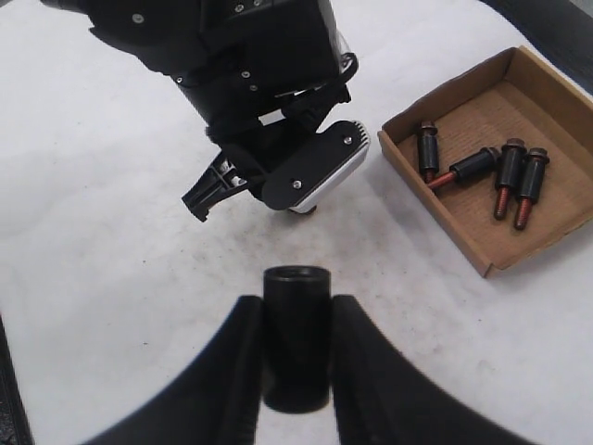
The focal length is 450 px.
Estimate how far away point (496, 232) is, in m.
0.39
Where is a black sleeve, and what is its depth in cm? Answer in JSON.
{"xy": [296, 348], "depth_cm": 10.8}
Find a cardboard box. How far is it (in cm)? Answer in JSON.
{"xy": [435, 214], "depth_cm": 39.7}
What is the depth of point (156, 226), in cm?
46.8
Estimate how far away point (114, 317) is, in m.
0.44
